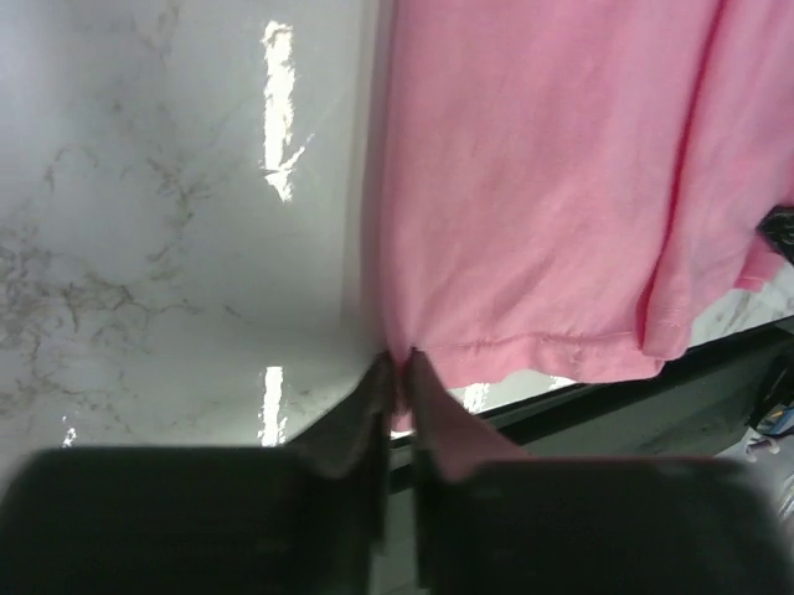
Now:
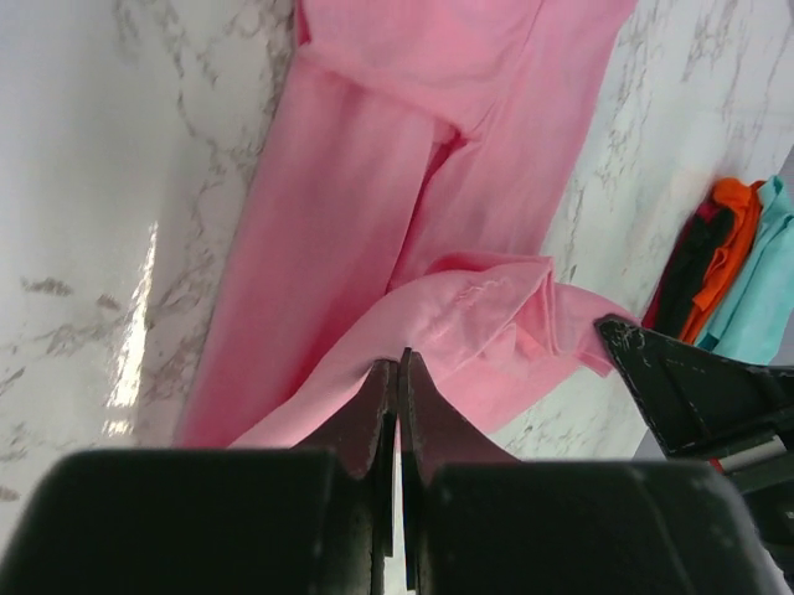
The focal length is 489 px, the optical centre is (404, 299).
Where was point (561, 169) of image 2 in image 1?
out of view
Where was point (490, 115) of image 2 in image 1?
out of view
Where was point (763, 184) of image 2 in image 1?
out of view
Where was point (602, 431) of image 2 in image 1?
out of view
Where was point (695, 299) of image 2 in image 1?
out of view
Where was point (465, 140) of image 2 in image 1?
out of view
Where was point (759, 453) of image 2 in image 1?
out of view
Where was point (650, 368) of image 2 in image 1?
out of view
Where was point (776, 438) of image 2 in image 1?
out of view
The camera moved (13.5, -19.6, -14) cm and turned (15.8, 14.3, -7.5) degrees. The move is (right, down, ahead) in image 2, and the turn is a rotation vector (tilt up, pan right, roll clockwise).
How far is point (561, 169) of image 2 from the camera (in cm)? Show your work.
In image 1: out of view, so can't triangulate
Estimated depth ~ 33.1 cm
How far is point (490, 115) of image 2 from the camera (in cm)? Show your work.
In image 1: out of view, so can't triangulate
Estimated depth ~ 26.8 cm
